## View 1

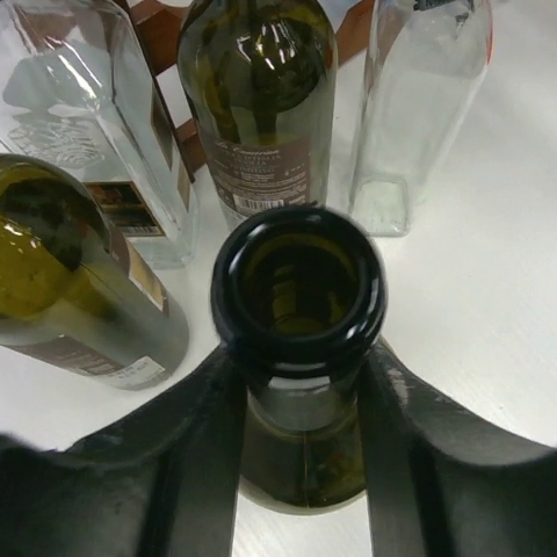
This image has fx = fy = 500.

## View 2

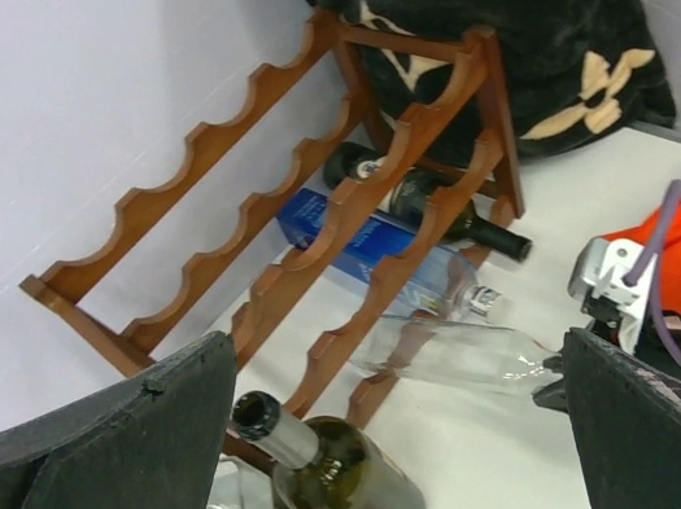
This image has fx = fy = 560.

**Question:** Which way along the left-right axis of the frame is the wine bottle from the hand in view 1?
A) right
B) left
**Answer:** B

